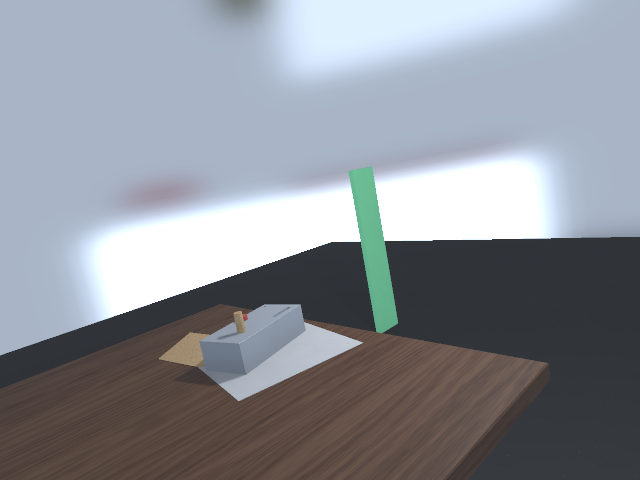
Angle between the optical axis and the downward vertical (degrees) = 81
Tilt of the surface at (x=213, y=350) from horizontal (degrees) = 90
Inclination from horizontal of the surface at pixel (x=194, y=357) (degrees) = 14
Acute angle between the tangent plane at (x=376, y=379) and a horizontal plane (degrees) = 0
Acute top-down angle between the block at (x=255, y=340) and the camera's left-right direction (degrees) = 59
